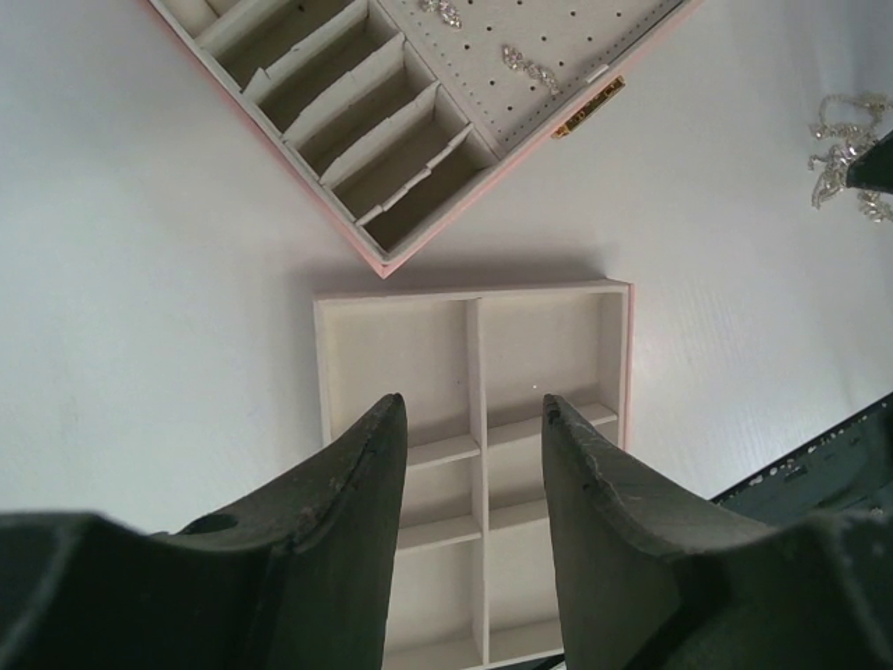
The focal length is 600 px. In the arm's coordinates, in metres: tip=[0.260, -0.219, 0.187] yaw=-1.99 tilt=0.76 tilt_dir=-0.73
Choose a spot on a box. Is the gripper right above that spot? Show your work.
Box: pixel (391, 105)
Where the gripper would land: (382, 318)
Offset right in the image ≈ -0.002 m
Offset up in the image ≈ 0.095 m
Image right, in the arm's axes = (cos(yaw), sin(yaw)) = (cos(-1.99), sin(-1.99)) = (-0.407, -0.913)
Image up, in the arm's axes = (-sin(yaw), cos(yaw)) = (0.913, -0.407)
Move = offset right × image right + offset up × image up = -0.002 × (-0.407, -0.913) + 0.095 × (0.913, -0.407) = (0.088, -0.037) m
New position = tip + move = (0.260, -0.219) + (0.088, -0.037) = (0.348, -0.256) m
Distance to move = √(0.088² + (-0.037)²) = 0.095 m
Lined up (within 0.02 m)? 0.095 ≥ 0.02, so no
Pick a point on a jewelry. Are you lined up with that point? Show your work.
Jewelry: pixel (539, 73)
Where the gripper would land: (382, 318)
Offset right in the image ≈ 0.055 m
Offset up in the image ≈ 0.108 m
Image right, in the arm's axes = (cos(yaw), sin(yaw)) = (cos(-1.99), sin(-1.99)) = (-0.407, -0.913)
Image up, in the arm's axes = (-sin(yaw), cos(yaw)) = (0.913, -0.407)
Move = offset right × image right + offset up × image up = 0.055 × (-0.407, -0.913) + 0.108 × (0.913, -0.407) = (0.076, -0.094) m
New position = tip + move = (0.260, -0.219) + (0.076, -0.094) = (0.336, -0.313) m
Distance to move = √(0.076² + (-0.094)²) = 0.121 m
Lined up (within 0.02 m)? 0.121 ≥ 0.02, so no
